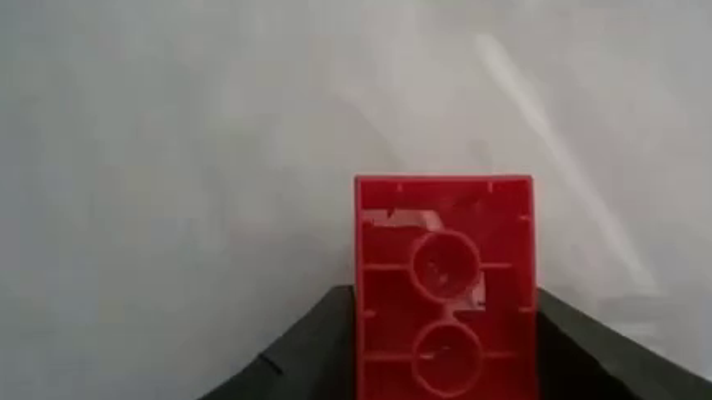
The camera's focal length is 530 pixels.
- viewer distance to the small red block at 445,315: 4 inches
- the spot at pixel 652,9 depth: 5 inches
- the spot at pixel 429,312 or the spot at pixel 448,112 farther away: the spot at pixel 448,112
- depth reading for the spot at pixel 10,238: 5 inches
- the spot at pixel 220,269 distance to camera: 5 inches
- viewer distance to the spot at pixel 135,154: 5 inches
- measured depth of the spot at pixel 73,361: 5 inches
